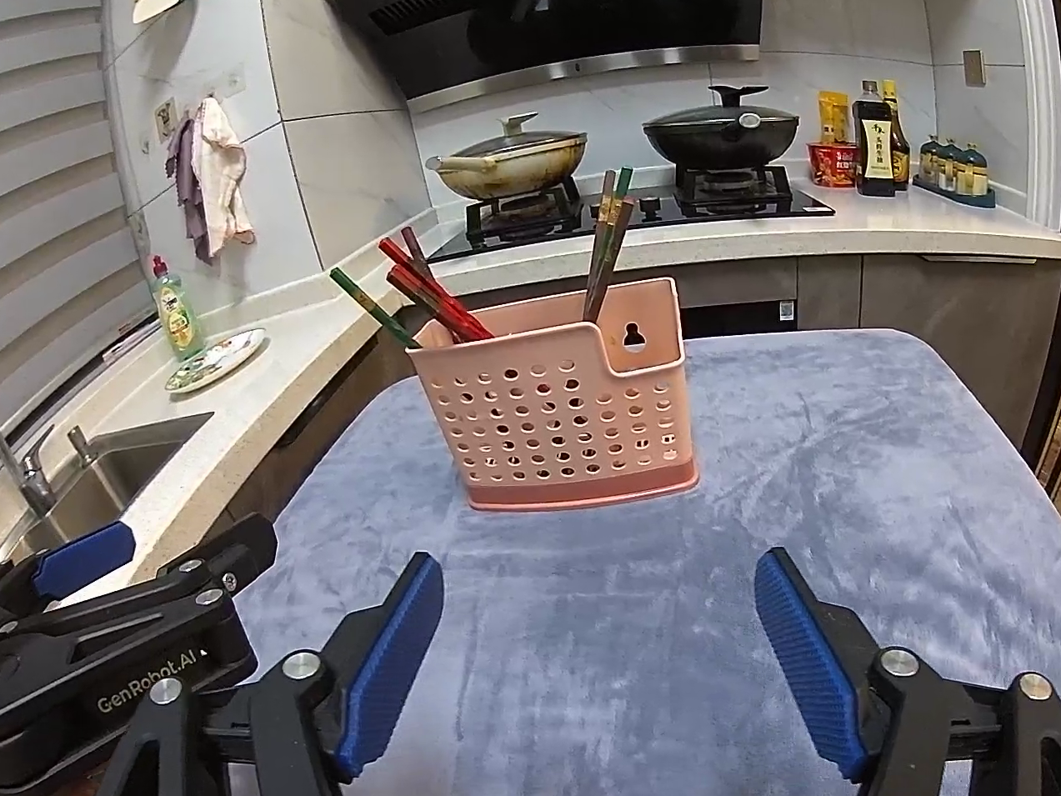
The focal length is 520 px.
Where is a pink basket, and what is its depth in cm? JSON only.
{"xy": [561, 412], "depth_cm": 34.1}
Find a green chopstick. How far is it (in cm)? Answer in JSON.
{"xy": [367, 302], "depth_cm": 30.5}
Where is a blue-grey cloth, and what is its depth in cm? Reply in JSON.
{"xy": [598, 773], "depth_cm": 21.5}
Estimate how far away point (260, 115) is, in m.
0.628
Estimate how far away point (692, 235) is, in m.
0.763
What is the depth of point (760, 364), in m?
0.509
